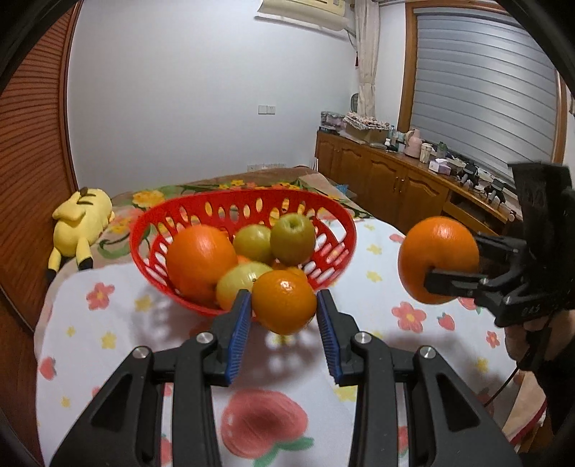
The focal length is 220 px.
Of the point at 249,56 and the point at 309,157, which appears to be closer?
the point at 249,56

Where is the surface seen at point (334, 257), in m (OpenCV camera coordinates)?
(0.059, 0.022, 0.263)

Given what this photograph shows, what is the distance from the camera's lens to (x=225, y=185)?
126.0 cm

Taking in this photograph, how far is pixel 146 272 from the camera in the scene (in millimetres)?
162

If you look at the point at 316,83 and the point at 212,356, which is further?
the point at 316,83

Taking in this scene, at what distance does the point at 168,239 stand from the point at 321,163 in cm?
220.8

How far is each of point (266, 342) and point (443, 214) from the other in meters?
1.43

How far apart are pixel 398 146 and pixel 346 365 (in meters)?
2.01

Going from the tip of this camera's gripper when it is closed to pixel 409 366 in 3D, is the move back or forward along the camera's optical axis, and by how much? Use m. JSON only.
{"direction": "back", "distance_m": 0.067}

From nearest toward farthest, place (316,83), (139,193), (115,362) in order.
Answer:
(115,362) < (139,193) < (316,83)

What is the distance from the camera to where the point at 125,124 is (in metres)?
1.34

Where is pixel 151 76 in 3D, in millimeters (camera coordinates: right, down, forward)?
(-1124, -1360, 1208)

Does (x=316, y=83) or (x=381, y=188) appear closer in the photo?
(x=381, y=188)

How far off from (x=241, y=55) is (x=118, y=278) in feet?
6.76

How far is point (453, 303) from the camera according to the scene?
0.27m

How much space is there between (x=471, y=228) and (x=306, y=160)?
183.4cm

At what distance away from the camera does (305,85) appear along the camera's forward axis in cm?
183.3

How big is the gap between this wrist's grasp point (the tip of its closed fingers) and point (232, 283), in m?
0.06

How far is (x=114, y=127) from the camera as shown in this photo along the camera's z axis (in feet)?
4.25

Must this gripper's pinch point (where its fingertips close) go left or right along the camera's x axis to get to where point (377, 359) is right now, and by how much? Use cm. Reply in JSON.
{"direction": "right", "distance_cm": 3.3}

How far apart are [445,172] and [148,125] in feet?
7.75

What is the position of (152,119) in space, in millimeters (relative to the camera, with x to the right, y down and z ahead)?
(-1146, -1026, 1449)

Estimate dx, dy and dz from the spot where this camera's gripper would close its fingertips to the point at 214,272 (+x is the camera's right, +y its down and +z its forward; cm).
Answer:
(-6.4, -0.4, 6.0)

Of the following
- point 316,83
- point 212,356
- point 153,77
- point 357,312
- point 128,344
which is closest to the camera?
point 212,356

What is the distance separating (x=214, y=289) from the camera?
19.0cm

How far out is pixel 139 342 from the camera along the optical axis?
190 mm

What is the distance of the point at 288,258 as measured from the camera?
0.26m
